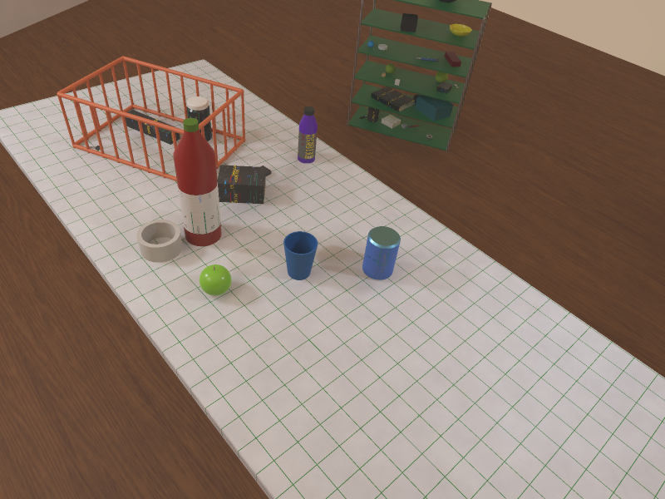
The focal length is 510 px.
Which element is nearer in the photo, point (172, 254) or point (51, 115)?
point (172, 254)

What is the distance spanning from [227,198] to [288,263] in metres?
0.312

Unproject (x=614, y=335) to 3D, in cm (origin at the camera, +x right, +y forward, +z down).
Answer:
(127.0, 231.2, 38.7)

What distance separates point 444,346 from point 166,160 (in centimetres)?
93.1

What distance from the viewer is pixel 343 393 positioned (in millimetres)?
982

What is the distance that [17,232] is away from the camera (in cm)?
244.8

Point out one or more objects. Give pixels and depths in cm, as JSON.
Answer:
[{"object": "bottle", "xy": [307, 136], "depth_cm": 146.1}, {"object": "can", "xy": [381, 253], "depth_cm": 114.1}, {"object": "cup", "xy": [299, 262], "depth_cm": 113.1}, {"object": "box", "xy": [241, 184], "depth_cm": 132.5}]

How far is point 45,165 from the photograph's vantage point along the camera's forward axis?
1409 mm

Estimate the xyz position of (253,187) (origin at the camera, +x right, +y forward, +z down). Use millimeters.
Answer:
(-206, 1331, -160)

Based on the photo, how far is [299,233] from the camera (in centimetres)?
116.5

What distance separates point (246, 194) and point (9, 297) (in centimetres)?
144.7

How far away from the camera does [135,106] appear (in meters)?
1.650

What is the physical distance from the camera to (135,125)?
1560mm

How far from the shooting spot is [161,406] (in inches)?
73.86

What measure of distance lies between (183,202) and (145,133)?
528 millimetres

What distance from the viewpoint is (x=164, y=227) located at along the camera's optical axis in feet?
4.016

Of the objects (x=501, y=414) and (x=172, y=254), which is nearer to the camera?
(x=501, y=414)

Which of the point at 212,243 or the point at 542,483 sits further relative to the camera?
the point at 212,243
